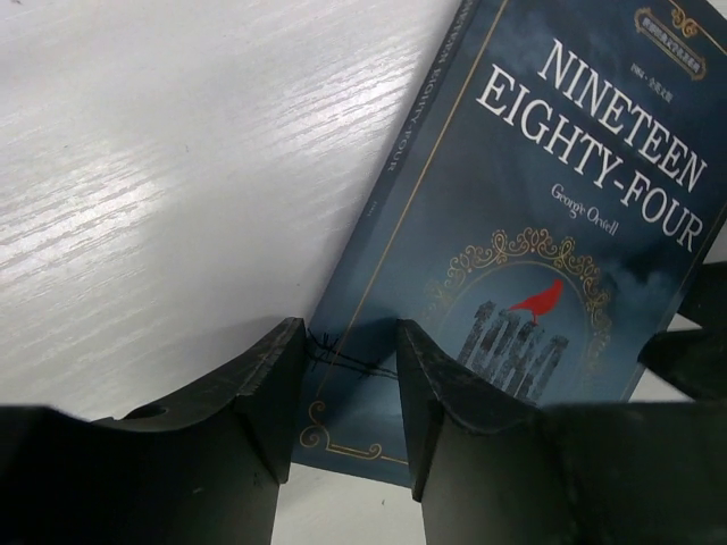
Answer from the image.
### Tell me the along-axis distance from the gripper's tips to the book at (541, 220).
~3.6 cm

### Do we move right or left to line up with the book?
Right

